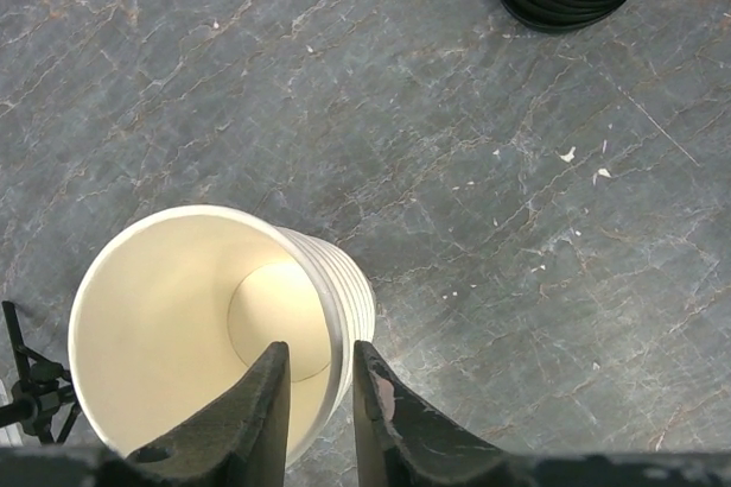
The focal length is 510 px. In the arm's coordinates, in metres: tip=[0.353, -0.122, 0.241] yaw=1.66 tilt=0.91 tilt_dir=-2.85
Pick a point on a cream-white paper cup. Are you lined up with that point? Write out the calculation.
Cream-white paper cup: at (208, 284)
Where the gripper would land if lowered straight down: (323, 348)
Gap right in the image ~ -0.061 m
Gap up in the image ~ 0.019 m
Image right, in the arm's axes = (cos(yaw), sin(yaw)) = (cos(1.66), sin(1.66)) = (-0.089, 0.996)
Image up, in the arm's axes = (-sin(yaw), cos(yaw)) = (-0.996, -0.089)
Move = gap right * image right + gap up * image up = -0.061 * (-0.089, 0.996) + 0.019 * (-0.996, -0.089) = (-0.013, -0.062) m
Target = tip + move = (0.353, -0.122) + (-0.013, -0.062) = (0.340, -0.184) m
Distance to move = sqrt((-0.013)**2 + (-0.062)**2) = 0.063 m
Lined up (within 0.02 m)? 0.063 >= 0.02, so no
